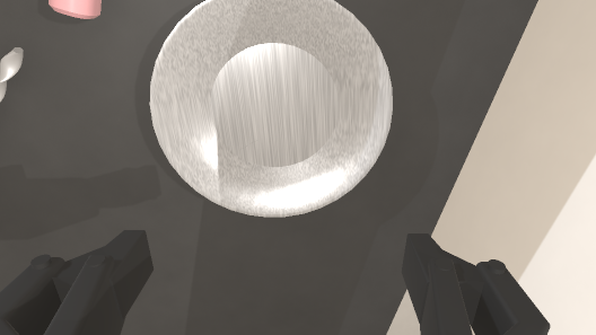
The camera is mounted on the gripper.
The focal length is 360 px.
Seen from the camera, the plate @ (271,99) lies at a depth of 10.6 in.
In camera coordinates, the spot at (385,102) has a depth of 10.2 in.
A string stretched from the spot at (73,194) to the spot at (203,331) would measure 7.3 in.
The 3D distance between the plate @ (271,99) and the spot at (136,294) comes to 7.2 in.
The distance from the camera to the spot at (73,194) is 11.7 in.
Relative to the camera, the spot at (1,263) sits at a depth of 12.7 in.
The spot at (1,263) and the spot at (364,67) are 13.6 in apart.
